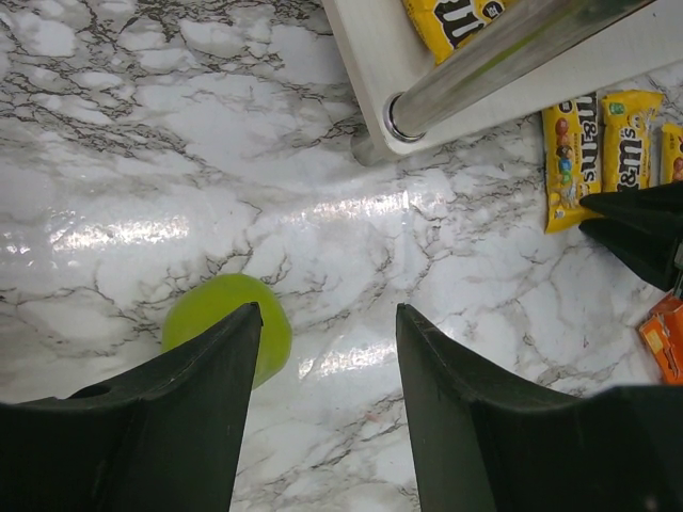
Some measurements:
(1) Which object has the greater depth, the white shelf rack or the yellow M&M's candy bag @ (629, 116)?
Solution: The yellow M&M's candy bag
